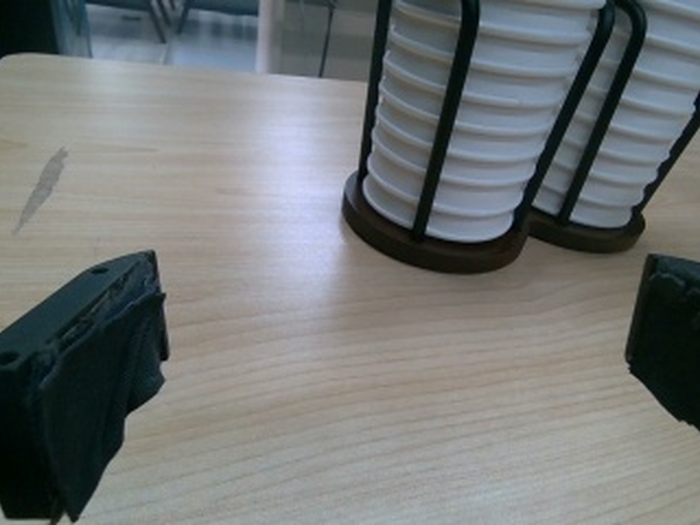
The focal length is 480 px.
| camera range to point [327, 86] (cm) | 47.7 |
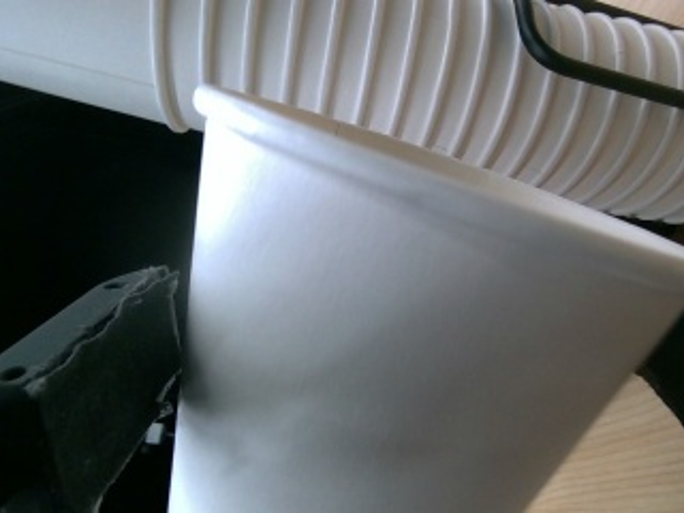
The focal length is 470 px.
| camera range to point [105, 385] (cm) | 6.3 |
